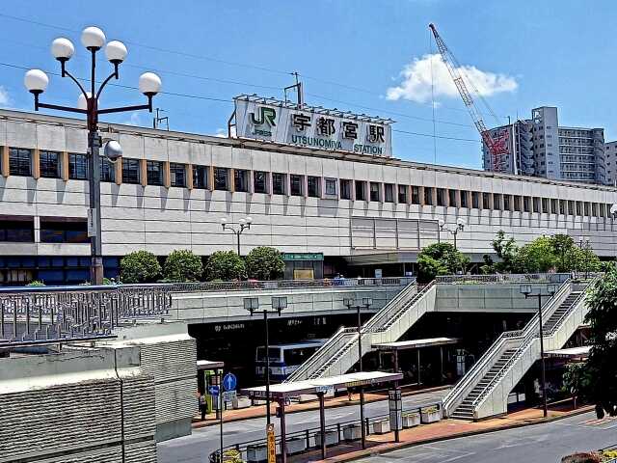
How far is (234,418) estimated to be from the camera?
40.6 metres

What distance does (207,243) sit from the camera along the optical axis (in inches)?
2493

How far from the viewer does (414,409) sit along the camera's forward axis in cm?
3981

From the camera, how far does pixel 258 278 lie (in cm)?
6097

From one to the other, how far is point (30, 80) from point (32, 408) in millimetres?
11235

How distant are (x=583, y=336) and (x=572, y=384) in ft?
95.8

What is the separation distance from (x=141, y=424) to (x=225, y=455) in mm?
21297

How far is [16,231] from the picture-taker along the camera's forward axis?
52969 millimetres

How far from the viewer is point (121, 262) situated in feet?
180

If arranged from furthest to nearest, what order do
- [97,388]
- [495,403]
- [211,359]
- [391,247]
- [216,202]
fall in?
[391,247] → [216,202] → [211,359] → [495,403] → [97,388]

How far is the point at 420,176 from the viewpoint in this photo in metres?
79.9

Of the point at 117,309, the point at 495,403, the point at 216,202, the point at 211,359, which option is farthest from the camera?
the point at 216,202

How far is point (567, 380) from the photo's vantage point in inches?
867

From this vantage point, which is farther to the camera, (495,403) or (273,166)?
(273,166)

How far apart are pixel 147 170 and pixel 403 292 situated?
20.8 meters

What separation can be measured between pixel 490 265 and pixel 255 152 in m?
23.6

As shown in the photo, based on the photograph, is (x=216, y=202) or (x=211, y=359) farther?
(x=216, y=202)

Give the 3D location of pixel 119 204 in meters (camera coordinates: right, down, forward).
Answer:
(-13.46, -1.88, 58.03)

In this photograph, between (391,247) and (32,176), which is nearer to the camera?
(32,176)

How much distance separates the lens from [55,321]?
788cm

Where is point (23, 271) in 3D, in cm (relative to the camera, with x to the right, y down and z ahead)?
(-1862, 262, 5341)

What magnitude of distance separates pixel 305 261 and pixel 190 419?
200 feet

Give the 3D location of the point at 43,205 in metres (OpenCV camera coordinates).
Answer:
(-17.51, -1.69, 54.06)
